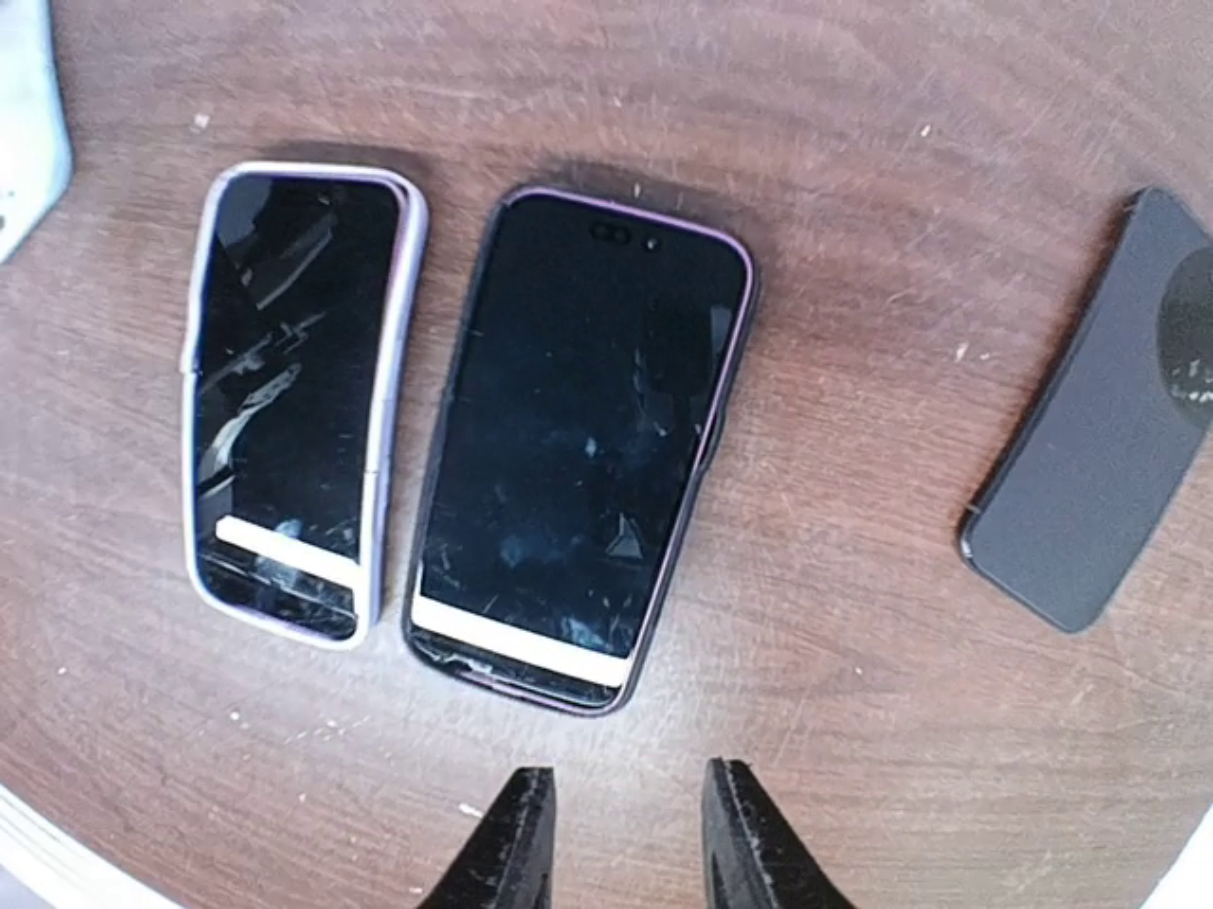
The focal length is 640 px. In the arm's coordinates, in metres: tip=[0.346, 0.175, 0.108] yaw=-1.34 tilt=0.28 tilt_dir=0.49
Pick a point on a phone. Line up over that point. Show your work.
Phone: at (609, 311)
Going straight down, the gripper lands at: (647, 596)
Offset right in the picture ≈ -0.009 m
Offset up in the picture ≈ 0.079 m
Picture right, in the arm's axes = (cos(yaw), sin(yaw)) = (cos(-1.34), sin(-1.34)) = (0.229, -0.973)
Picture up, in the arm's axes = (-sin(yaw), cos(yaw)) = (0.973, 0.229)
Move = offset right × picture right + offset up × picture up = -0.009 × (0.229, -0.973) + 0.079 × (0.973, 0.229) = (0.075, 0.027) m
Target = tip + move = (0.346, 0.175) + (0.075, 0.027) = (0.421, 0.202) m
Distance to move = √(0.075² + 0.027²) = 0.080 m
Lined up before moving (within 0.02 m)? 0.080 ≥ 0.02, so no
